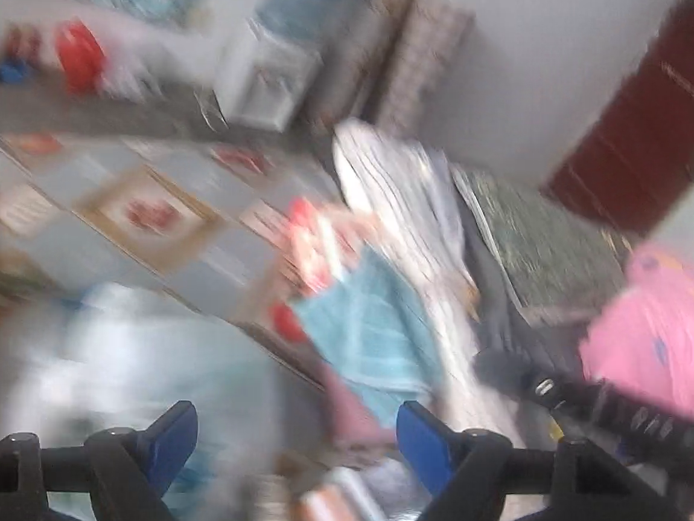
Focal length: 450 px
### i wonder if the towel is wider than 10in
No

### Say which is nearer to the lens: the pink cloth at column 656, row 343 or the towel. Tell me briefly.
Looks like the towel.

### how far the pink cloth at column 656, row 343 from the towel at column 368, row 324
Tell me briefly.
About 20.4in, straight-line.

